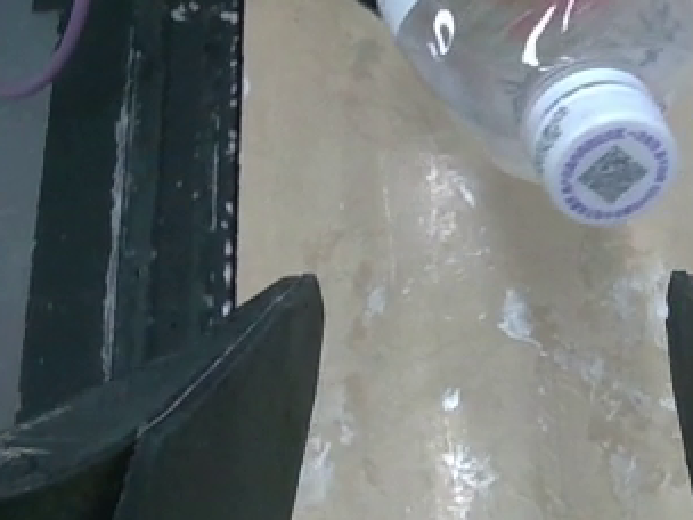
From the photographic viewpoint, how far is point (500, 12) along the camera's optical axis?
0.676ft

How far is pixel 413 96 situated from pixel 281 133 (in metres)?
0.07

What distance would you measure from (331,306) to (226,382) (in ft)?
1.11

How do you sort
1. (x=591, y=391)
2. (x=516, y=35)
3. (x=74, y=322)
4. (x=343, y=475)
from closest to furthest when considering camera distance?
(x=516, y=35)
(x=591, y=391)
(x=343, y=475)
(x=74, y=322)

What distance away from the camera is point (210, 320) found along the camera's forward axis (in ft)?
1.51

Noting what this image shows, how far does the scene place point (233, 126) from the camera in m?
0.48

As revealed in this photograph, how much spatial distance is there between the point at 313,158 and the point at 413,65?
24.5cm

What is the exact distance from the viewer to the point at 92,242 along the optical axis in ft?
1.61

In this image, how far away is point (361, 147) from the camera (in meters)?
0.46

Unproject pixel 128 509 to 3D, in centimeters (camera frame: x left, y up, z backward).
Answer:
(1.8, -2.1, -8.1)

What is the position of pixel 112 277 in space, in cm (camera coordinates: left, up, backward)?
(11.6, -0.8, -48.2)

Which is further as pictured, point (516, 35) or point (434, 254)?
point (434, 254)

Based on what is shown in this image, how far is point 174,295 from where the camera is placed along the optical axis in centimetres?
47.0

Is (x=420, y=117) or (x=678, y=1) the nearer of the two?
(x=678, y=1)

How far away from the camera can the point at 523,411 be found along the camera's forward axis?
1.315ft

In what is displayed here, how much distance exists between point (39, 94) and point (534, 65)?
389 millimetres

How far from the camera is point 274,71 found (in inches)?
19.11

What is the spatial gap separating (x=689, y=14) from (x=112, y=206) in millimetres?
346

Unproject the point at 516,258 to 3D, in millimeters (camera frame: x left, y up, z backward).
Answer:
(-80, 0, -417)

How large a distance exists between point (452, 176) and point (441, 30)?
226 millimetres

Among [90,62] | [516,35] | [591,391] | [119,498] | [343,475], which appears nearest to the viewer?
[119,498]

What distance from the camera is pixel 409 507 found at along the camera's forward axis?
41.0 centimetres

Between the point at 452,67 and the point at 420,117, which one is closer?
the point at 452,67
